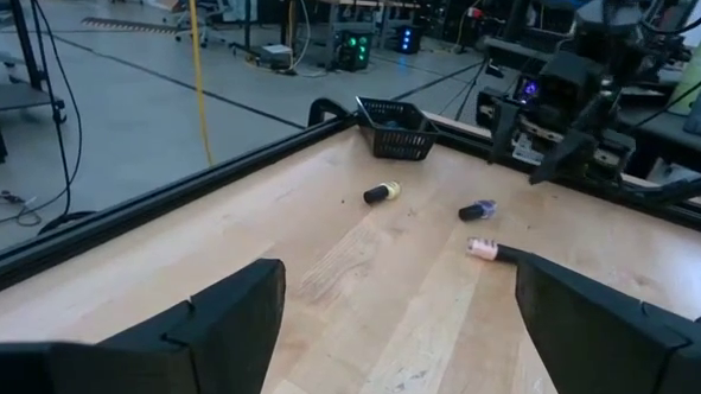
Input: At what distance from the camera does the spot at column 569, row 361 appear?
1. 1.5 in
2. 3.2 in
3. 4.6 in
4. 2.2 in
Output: 2
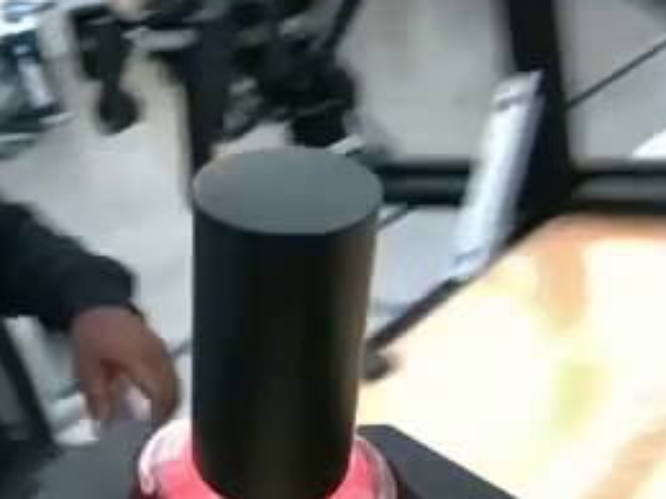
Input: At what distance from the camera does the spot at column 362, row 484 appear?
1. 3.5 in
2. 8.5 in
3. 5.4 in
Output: 1
